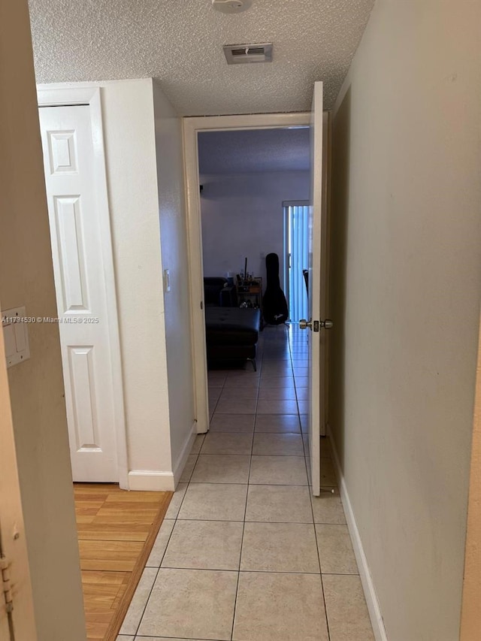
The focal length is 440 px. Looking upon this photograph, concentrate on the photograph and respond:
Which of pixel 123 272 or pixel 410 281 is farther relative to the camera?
pixel 123 272

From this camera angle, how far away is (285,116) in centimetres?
277

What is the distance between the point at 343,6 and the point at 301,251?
5.55 m

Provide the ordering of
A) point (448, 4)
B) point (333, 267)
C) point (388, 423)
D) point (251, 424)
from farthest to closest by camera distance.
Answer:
point (251, 424)
point (333, 267)
point (388, 423)
point (448, 4)

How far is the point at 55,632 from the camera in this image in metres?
1.11

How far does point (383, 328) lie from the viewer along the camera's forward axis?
4.74ft

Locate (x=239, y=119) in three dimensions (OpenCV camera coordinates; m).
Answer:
(-0.01, -1.28, 2.79)

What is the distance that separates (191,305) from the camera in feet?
9.95

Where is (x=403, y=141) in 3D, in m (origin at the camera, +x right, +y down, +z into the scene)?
(0.45, -0.50, 1.21)

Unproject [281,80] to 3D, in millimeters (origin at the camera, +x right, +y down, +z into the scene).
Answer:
(207, -1215, 2215)

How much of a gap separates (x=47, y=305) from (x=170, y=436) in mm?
1527

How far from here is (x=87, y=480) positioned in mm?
2562

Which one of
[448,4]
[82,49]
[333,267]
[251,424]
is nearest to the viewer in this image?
[448,4]

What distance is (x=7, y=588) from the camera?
76 cm

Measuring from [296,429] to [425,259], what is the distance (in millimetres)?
2399

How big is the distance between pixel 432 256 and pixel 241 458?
215 cm

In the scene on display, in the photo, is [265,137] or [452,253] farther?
[265,137]

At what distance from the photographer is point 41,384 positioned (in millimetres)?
1063

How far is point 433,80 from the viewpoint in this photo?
97cm

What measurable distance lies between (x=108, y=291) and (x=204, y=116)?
4.35 ft

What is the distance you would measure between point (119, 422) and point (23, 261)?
1613 millimetres

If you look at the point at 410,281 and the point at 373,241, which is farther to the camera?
the point at 373,241

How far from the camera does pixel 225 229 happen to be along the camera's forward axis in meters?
7.19
